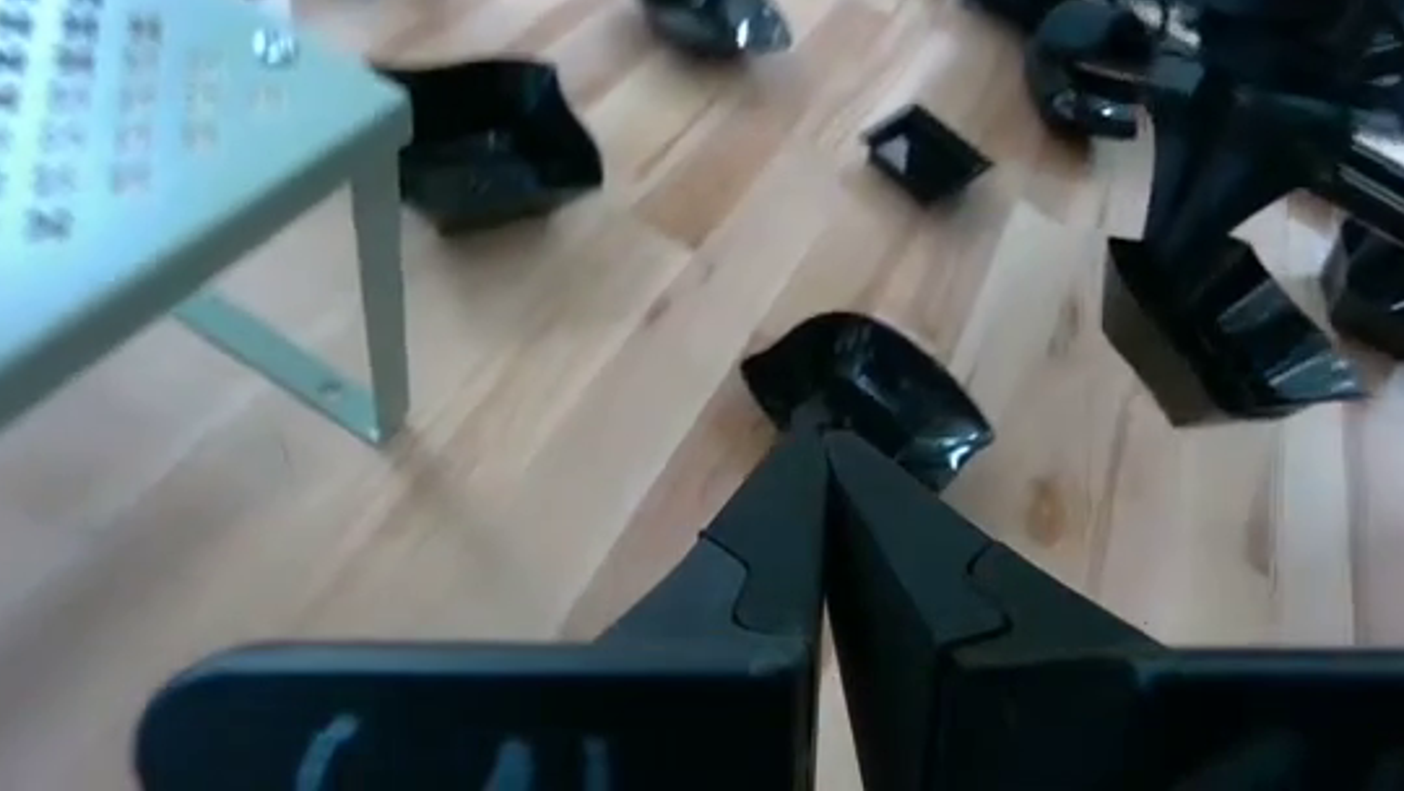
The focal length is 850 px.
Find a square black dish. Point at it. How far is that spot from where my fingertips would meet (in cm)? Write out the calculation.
Where the fingertips would meet: pixel (832, 477), depth: about 11.0 cm
Square black dish: pixel (924, 157), depth: about 47.9 cm
Ahead = object depth - fingertip depth = 47.9 - 11.0 = 36.9 cm
Right of the fingertips: about 8.6 cm
Down from the fingertips: about -11.7 cm
Distance = sqrt(ahead^2 + right^2 + down^2) = sqrt(36.9^2 + 8.6^2 + (-11.7)^2) = 39.7 cm
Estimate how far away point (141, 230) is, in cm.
15.1
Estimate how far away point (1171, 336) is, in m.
0.333
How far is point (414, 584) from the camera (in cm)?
27.5
